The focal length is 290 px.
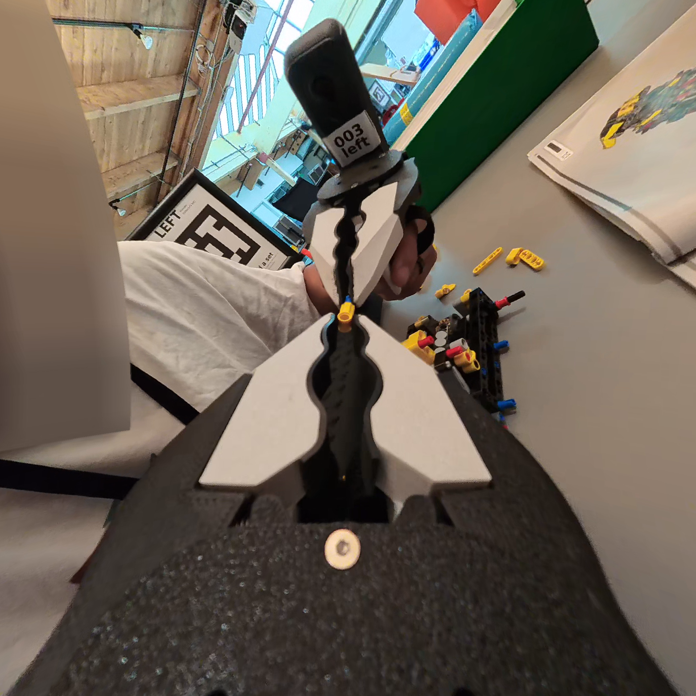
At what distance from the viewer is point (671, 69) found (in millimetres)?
225

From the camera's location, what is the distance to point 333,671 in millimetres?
38

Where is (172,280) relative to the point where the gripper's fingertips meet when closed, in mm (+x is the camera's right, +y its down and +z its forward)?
(-200, -62, 183)

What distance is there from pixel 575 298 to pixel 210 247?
0.732m

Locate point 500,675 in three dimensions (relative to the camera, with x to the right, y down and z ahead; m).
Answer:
(0.020, 0.042, 0.038)

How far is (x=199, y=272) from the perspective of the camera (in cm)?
36.7

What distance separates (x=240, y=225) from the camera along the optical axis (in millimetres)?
729

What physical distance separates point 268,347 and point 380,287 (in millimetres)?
234

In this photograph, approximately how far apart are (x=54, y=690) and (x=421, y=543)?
5.3cm

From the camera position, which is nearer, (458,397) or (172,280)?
(458,397)

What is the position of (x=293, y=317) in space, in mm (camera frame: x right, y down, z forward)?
(-83, -48, 450)

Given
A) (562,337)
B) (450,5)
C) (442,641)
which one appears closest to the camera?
(442,641)

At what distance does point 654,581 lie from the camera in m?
0.099

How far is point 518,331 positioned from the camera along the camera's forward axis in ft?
0.675

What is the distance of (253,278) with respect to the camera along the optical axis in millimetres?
413

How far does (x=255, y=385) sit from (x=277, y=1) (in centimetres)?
664.5

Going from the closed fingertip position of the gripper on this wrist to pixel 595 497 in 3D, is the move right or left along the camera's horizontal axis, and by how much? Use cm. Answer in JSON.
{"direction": "right", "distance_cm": 10.5}

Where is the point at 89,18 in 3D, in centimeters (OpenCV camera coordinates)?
(-243.2, -310.0, 274.6)

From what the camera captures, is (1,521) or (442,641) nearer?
(442,641)

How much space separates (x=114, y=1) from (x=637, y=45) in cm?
472.2

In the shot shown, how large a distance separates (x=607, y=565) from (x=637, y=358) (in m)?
0.092

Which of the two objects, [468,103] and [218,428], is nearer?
[218,428]

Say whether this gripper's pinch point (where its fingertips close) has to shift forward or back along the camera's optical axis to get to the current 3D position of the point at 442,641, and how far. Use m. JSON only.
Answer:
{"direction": "back", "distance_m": 0.112}

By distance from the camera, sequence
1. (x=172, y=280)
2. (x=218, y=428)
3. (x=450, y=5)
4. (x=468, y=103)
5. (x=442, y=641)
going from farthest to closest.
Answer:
(x=450, y=5)
(x=468, y=103)
(x=172, y=280)
(x=218, y=428)
(x=442, y=641)

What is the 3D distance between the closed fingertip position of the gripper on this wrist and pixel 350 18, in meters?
6.600

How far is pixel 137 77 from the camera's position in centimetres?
357.9

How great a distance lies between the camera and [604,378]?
0.146 m
